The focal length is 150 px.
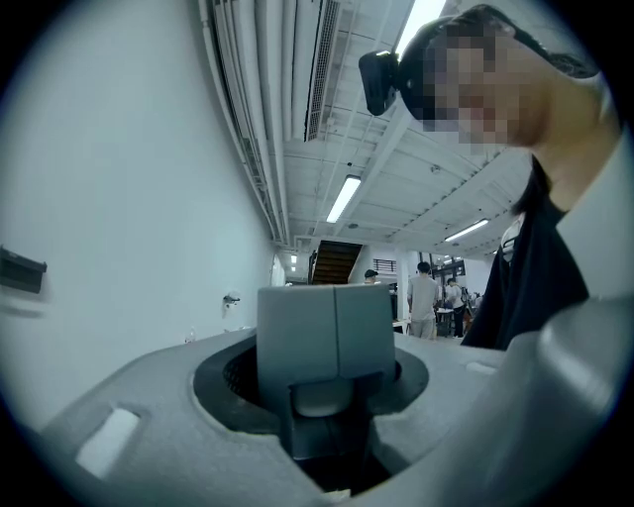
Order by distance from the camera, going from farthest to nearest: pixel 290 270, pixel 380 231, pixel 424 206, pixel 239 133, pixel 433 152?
1. pixel 290 270
2. pixel 380 231
3. pixel 424 206
4. pixel 433 152
5. pixel 239 133

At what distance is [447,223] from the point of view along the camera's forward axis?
108.13 inches

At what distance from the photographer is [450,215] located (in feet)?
8.078

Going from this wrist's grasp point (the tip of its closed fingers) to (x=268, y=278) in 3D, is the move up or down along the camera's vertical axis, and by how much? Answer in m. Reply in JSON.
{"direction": "down", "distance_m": 0.677}

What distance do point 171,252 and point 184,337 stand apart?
0.650m

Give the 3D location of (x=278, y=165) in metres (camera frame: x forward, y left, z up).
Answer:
(1.524, 0.362, 0.953)

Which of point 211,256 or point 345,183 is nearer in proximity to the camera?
point 211,256

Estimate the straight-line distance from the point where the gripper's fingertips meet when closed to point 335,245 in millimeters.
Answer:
3840

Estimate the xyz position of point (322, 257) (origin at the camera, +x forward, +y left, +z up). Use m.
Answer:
(3.949, -0.291, -0.181)

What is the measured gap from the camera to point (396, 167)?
68.95 inches

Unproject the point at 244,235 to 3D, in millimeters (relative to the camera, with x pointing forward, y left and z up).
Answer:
(2035, 959, 228)

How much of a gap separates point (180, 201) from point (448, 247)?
6025 millimetres

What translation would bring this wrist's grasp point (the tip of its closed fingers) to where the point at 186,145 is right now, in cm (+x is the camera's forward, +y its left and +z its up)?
(58.4, 83.4, 75.9)

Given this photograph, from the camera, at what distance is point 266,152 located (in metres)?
1.352

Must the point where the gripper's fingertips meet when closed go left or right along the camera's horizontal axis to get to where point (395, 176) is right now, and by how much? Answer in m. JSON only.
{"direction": "right", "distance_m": 1.230}

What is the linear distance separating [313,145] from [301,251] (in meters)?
2.795

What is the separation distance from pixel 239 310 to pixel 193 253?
1.307 m

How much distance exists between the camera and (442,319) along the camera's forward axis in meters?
3.327

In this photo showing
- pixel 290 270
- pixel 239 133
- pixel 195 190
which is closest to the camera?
pixel 195 190

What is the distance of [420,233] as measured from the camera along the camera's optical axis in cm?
327.6

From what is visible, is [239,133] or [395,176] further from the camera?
[395,176]

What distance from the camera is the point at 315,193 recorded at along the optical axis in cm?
246.6

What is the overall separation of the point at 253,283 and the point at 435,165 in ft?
11.374

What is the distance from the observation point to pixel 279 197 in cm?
224.2

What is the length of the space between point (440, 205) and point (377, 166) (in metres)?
1.728

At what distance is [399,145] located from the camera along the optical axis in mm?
1416

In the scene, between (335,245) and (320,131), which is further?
(335,245)
